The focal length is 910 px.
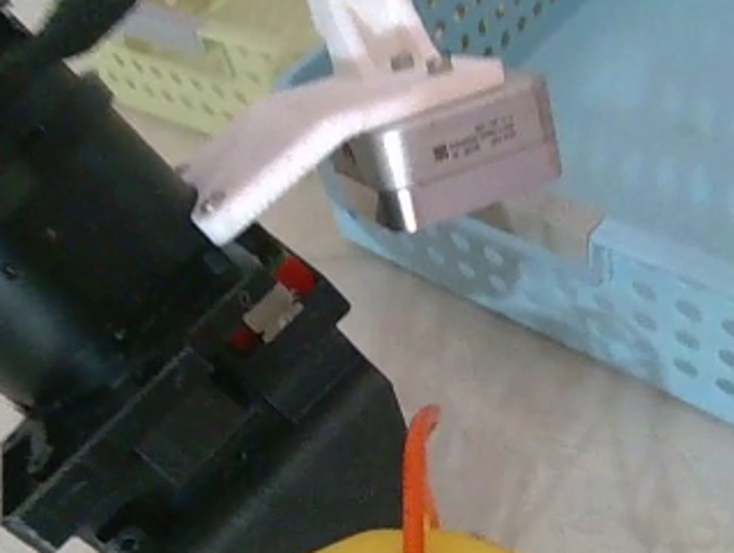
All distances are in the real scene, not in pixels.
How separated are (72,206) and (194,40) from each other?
0.243 m

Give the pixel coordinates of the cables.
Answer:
(417, 491)

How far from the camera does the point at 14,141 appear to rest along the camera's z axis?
0.508ft

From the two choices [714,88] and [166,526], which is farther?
[714,88]

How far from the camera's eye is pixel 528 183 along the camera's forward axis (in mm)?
196

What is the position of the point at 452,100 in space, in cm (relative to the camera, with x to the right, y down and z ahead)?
(1.8, -3.7, 18.8)

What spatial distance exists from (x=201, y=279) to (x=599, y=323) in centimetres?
17.1

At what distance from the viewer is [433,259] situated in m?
0.348

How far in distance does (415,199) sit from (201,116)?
0.291 meters

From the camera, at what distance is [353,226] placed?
377 mm

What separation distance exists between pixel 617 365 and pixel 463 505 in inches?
2.90

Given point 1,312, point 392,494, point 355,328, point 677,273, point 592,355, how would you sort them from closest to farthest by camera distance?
point 1,312, point 392,494, point 677,273, point 592,355, point 355,328

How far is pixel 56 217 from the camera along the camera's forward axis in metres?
0.160

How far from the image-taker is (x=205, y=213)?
0.180 meters

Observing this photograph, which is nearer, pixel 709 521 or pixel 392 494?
pixel 392 494

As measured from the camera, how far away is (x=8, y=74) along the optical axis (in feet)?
0.509

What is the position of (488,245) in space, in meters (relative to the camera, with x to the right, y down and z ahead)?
(0.043, -0.011, 0.313)

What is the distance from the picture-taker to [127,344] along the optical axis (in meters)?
0.168
